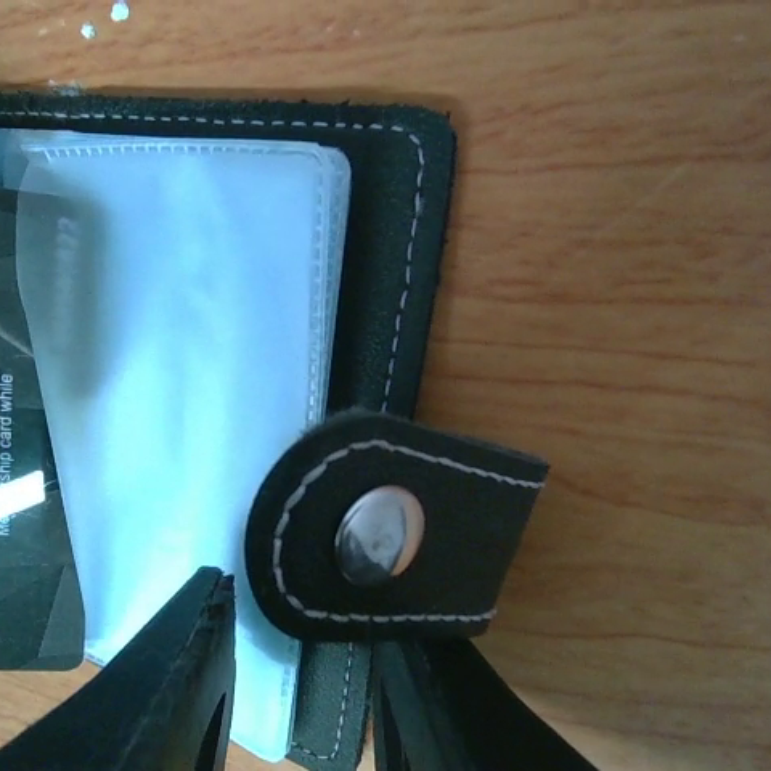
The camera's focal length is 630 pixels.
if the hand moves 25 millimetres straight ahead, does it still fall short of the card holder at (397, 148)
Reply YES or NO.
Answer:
NO
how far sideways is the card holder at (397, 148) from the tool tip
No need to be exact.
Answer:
right by 10 millimetres
